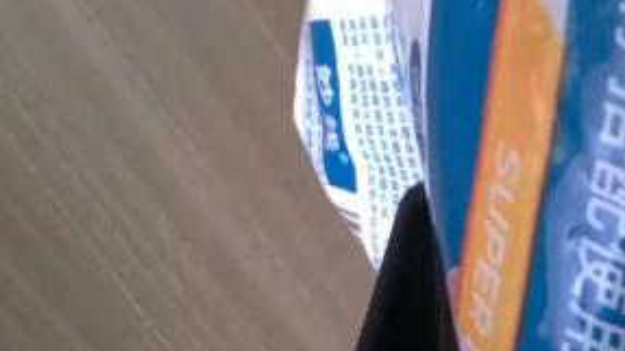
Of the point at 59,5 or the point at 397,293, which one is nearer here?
the point at 397,293

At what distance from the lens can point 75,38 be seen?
399 mm

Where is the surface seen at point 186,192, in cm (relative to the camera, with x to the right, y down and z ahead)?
(-6.4, 1.0, 38.8)

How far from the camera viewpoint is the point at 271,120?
1.336ft

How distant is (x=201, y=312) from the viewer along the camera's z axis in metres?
0.374

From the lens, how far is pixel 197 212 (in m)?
0.386

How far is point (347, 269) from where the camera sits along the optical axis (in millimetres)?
393

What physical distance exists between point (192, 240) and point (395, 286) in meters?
0.301

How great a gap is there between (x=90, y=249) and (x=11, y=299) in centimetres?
4.2

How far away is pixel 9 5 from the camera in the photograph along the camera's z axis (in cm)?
39.7

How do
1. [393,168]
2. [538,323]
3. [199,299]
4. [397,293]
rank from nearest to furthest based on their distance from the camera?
[538,323] < [397,293] < [393,168] < [199,299]

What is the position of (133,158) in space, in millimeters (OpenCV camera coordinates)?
(-90, -8, 388)

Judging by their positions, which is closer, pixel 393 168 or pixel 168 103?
pixel 393 168

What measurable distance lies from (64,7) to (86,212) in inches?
4.30

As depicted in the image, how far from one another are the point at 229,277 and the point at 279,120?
0.092m

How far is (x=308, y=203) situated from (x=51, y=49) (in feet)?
0.500

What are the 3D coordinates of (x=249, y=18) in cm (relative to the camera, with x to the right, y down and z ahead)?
(-3.3, -8.7, 42.0)

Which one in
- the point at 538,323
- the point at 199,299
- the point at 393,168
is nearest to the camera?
the point at 538,323

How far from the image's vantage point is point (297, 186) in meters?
0.400

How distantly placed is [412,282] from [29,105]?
334mm

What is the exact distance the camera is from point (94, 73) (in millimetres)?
396

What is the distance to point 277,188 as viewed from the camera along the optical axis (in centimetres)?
39.8
